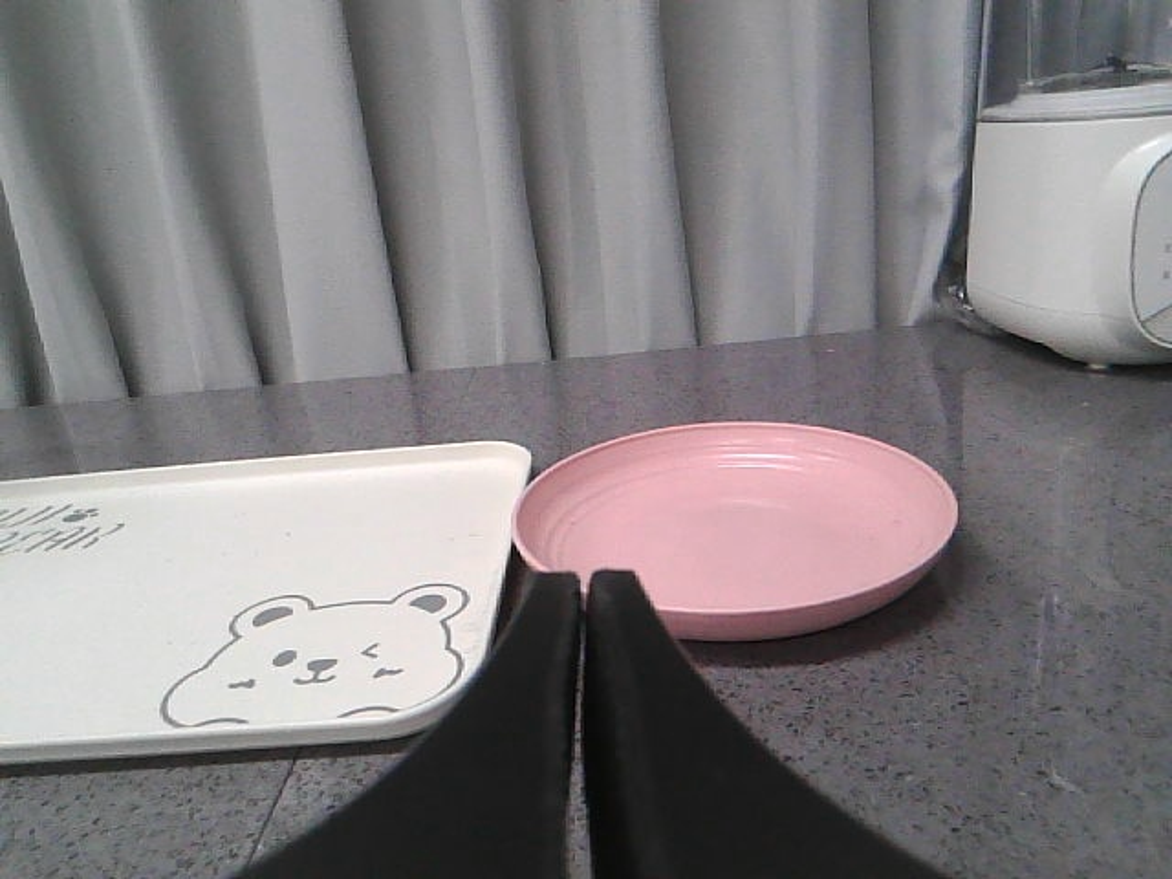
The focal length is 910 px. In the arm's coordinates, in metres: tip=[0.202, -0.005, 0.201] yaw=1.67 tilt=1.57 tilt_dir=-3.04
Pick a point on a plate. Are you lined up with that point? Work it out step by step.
Plate: pixel (742, 522)
Where the gripper would land if lowered vertically: below the picture
Gap right in the picture ≈ 0.064 m
Gap up in the picture ≈ 0.291 m
Picture right, in the arm's axes = (cos(yaw), sin(yaw)) = (cos(1.67), sin(1.67)) = (-0.099, 0.995)
Picture up, in the arm's axes = (-sin(yaw), cos(yaw)) = (-0.995, -0.099)
Move = gap right × picture right + gap up × picture up = 0.064 × (-0.099, 0.995) + 0.291 × (-0.995, -0.099) = (-0.296, 0.035) m
Target = tip + move = (0.202, -0.005) + (-0.296, 0.035) = (-0.094, 0.030) m
Length of the move = √((-0.296)² + 0.035²) = 0.298 m
Lined up (within 0.02 m)? 0.298 ≥ 0.02, so no
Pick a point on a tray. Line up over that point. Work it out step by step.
Tray: pixel (240, 586)
Where the gripper would land if lowered vertically: below the picture
Gap right in the picture ≈ -0.179 m
Gap up in the picture ≈ 0.275 m
Picture right, in the arm's axes = (cos(yaw), sin(yaw)) = (cos(1.67), sin(1.67)) = (-0.099, 0.995)
Picture up, in the arm's axes = (-sin(yaw), cos(yaw)) = (-0.995, -0.099)
Move = gap right × picture right + gap up × picture up = -0.179 × (-0.099, 0.995) + 0.275 × (-0.995, -0.099) = (-0.256, -0.205) m
Target = tip + move = (0.202, -0.005) + (-0.256, -0.205) = (-0.054, -0.210) m
Length of the move = √((-0.256)² + (-0.205)²) = 0.328 m
Lined up before the move (within 0.02 m)? 0.328 ≥ 0.02, so no
